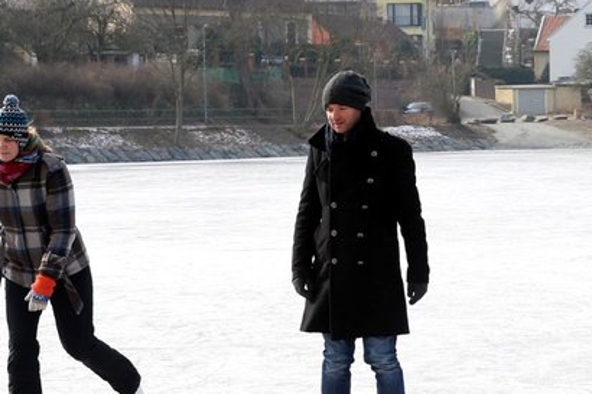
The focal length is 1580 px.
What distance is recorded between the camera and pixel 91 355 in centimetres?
659

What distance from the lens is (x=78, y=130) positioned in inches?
1864

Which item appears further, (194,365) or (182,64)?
(182,64)

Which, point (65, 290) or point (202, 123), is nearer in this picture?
point (65, 290)

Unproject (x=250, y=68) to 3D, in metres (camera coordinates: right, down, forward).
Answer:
(-1.61, -4.56, 56.25)

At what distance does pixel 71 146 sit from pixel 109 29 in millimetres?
11804

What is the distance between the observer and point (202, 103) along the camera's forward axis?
174 feet

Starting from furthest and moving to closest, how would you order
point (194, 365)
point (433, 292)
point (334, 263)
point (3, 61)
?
1. point (3, 61)
2. point (433, 292)
3. point (194, 365)
4. point (334, 263)

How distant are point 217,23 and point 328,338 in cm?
4808

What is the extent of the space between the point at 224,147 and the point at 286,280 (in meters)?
37.3

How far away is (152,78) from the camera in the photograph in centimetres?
5201

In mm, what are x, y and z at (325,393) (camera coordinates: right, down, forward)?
(112, 738, 5981)

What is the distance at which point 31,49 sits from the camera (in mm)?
51975

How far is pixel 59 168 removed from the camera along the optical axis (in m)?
6.23

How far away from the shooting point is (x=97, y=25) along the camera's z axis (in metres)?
54.6

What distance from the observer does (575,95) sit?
232 feet

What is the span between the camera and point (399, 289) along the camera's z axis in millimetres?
5812

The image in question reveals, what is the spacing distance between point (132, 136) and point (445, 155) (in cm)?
954

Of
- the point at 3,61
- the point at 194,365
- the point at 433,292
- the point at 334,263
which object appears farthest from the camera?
the point at 3,61

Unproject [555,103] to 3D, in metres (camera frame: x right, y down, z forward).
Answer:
(11.72, -4.24, 71.01)

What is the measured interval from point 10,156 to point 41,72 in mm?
43679

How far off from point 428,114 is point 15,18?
15674 mm
